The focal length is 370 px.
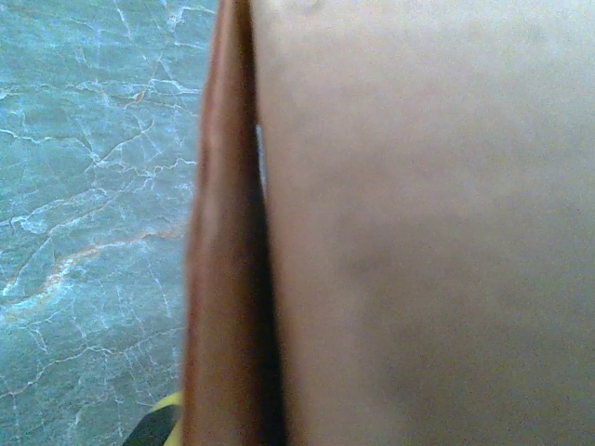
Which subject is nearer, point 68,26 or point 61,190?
point 61,190

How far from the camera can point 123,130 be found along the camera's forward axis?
0.701 ft

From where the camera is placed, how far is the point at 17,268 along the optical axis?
16.2 cm

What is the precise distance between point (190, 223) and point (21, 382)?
4.19 inches

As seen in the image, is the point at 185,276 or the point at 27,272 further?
the point at 185,276

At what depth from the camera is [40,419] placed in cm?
15.1

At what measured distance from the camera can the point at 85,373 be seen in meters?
0.165

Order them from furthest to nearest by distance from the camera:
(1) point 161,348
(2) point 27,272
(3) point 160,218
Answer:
(3) point 160,218, (1) point 161,348, (2) point 27,272

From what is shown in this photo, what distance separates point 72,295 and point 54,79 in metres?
0.119

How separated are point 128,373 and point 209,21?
0.256 meters

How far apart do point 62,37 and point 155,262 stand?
0.464ft

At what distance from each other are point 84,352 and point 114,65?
0.167m

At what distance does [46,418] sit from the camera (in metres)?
0.152

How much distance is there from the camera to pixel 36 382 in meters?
0.154

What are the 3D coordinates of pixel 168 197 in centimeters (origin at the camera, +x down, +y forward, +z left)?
(-1.6, 21.7, 7.4)

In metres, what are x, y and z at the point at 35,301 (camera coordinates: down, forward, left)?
(0.035, 0.163, 0.115)

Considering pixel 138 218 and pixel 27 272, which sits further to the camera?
pixel 138 218

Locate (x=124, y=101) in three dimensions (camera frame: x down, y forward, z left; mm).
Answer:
(-74, 219, 102)

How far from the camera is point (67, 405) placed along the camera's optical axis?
158 mm

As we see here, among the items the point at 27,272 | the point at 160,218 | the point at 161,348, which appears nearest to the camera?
the point at 27,272

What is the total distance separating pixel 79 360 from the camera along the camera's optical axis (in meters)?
0.165

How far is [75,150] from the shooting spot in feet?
0.635

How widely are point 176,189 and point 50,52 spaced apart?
101 mm
